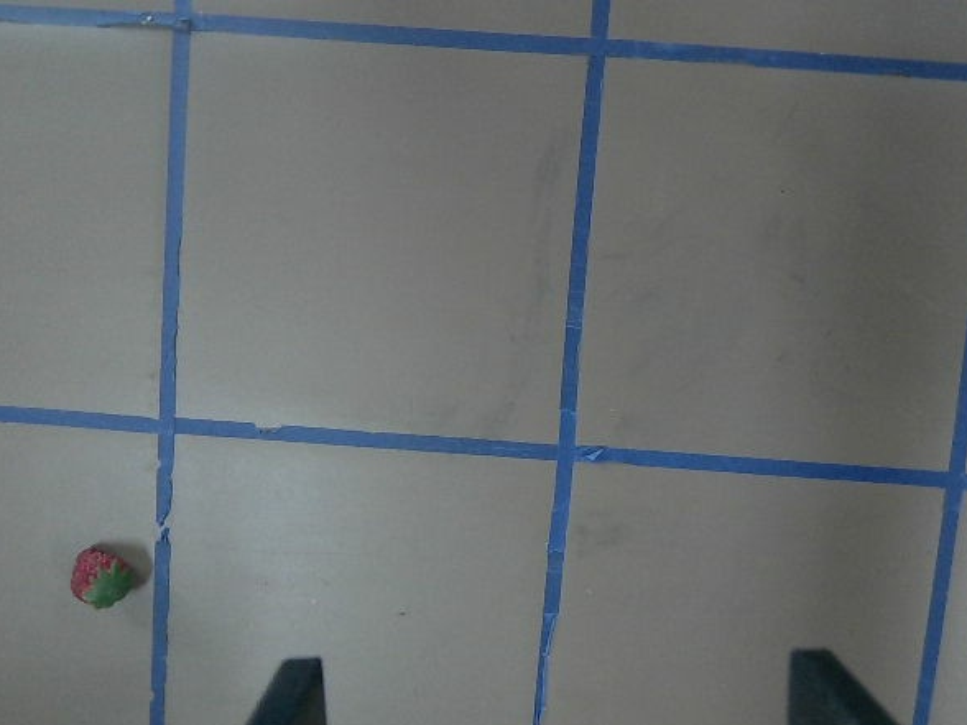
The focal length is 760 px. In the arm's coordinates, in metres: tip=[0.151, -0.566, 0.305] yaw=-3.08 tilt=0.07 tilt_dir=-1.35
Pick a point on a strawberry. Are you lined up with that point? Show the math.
Strawberry: at (102, 579)
Going straight down, the gripper lands at: (525, 474)
Offset right in the picture ≈ -0.253 m
Offset up in the picture ≈ -0.057 m
Picture right, in the arm's axes = (cos(yaw), sin(yaw)) = (cos(-3.08), sin(-3.08)) = (-0.998, -0.062)
Picture up, in the arm's axes = (-sin(yaw), cos(yaw)) = (0.062, -0.998)
Move = offset right × picture right + offset up × picture up = -0.253 × (-0.998, -0.062) + (-0.057) × (0.062, -0.998) = (0.249, 0.073) m
Target = tip + move = (0.151, -0.566) + (0.249, 0.073) = (0.400, -0.493) m
Length of the move = √(0.249² + 0.073²) = 0.259 m
Lined up (within 0.02 m)? 0.259 ≥ 0.02, so no
